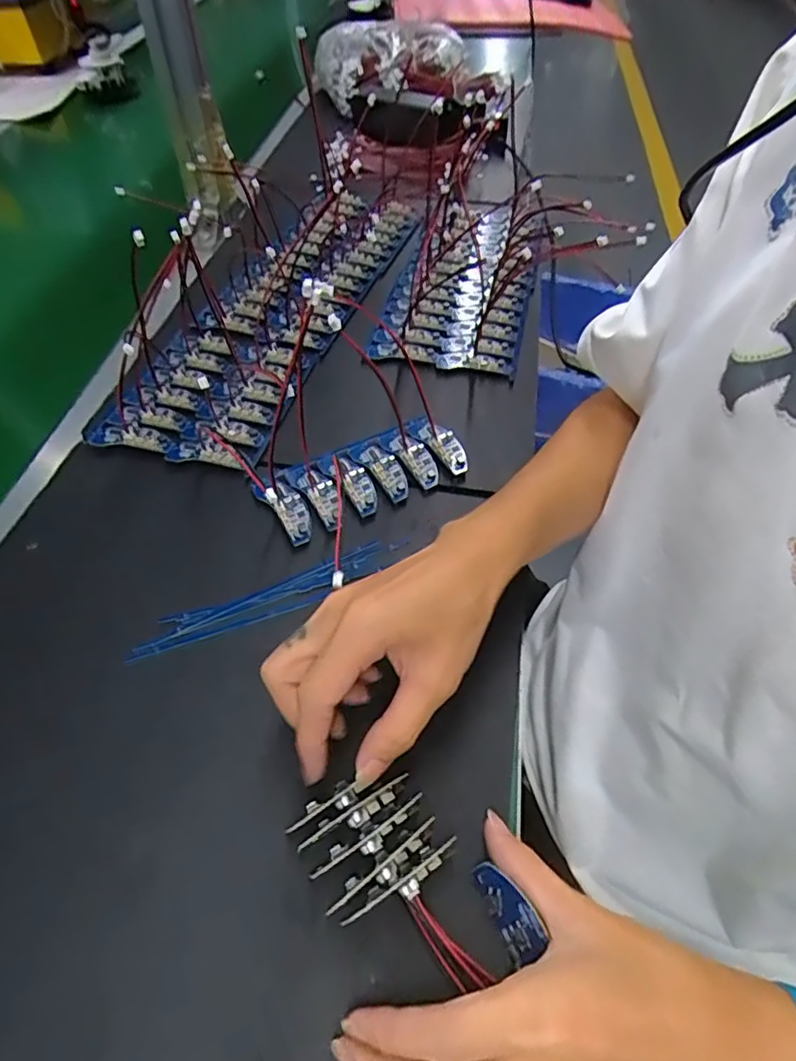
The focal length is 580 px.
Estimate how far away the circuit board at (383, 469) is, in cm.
44.7
